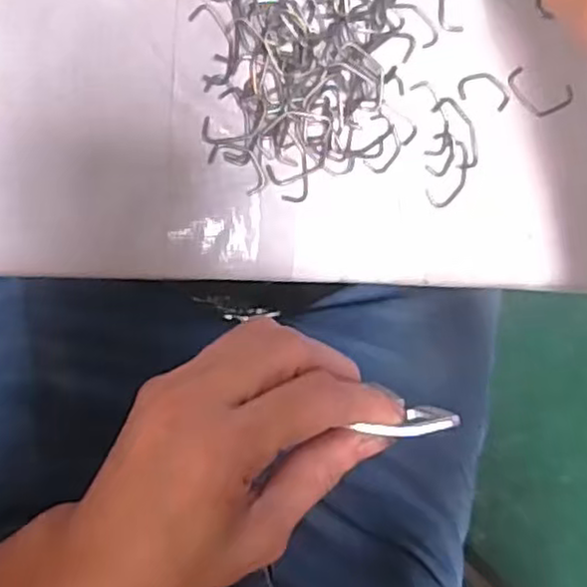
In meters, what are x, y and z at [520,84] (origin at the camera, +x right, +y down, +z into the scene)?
(0.119, -0.114, 0.378)

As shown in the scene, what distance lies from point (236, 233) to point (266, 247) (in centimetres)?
1.7

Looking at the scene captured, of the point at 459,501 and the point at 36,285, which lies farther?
the point at 459,501

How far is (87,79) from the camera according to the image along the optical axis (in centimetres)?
31.9

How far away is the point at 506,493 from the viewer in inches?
52.19

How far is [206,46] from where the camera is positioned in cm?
33.0

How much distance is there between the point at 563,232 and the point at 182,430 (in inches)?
10.17

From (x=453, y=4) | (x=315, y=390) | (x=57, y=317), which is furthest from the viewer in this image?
(x=57, y=317)

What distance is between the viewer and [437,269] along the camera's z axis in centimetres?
37.7

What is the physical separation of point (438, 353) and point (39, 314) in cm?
29.2

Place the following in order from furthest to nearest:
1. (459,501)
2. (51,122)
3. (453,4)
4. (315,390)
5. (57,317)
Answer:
(459,501) > (57,317) > (453,4) > (51,122) > (315,390)

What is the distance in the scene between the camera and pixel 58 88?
0.32 metres

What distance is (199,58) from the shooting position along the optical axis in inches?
12.99

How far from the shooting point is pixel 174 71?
328 mm

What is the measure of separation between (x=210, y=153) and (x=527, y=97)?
0.573 feet

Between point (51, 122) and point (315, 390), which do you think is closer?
point (315, 390)

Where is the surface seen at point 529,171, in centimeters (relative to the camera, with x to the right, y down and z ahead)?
(12.4, -6.7, 38.4)

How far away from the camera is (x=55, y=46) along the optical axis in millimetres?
314

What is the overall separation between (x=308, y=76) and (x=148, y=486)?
21.6cm

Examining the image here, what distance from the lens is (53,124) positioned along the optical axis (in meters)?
0.32

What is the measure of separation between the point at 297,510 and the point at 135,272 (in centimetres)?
14.8

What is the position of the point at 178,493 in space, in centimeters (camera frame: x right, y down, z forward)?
(-3.6, 6.1, 21.6)
